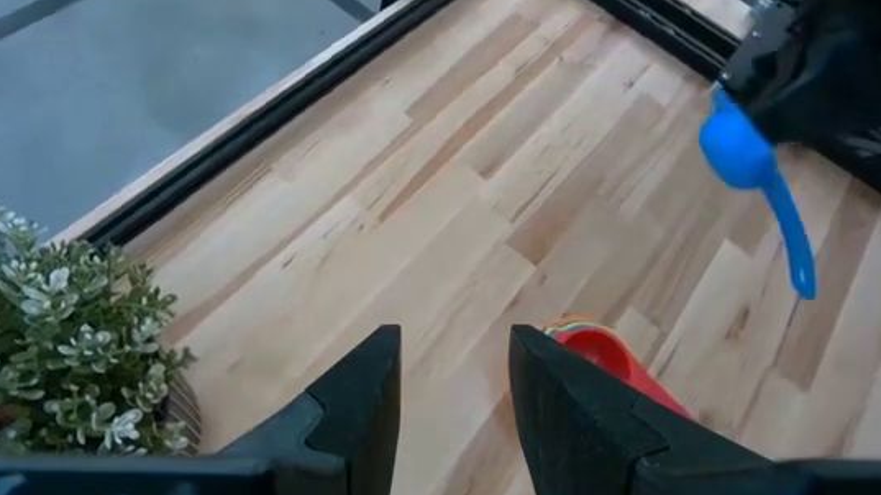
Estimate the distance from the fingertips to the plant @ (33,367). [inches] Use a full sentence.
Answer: Distance from the claw tips to the plant @ (33,367) is estimated at 7.4 inches.
